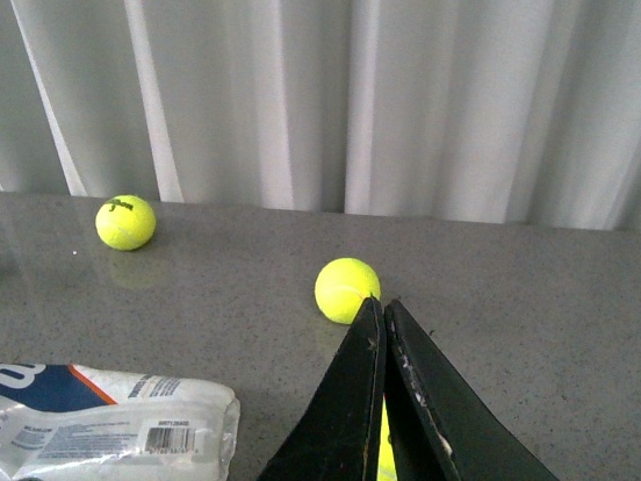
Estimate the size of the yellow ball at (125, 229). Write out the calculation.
Actual size ≈ 6.7 cm
Edges: (125, 195), (125, 250)
Apparent size = 250 - 195 = 55 px
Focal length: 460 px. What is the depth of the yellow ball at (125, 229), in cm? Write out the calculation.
Depth = focal length × actual size / apparent size = 460 × 6.7 / 55 = 56.0 cm
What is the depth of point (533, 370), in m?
0.440
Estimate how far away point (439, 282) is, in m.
0.549
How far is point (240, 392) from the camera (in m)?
0.410
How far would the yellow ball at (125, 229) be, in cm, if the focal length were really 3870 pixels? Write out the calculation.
Depth = focal length × actual size / apparent size = 3870 × 6.7 / 55 = 471.4 cm
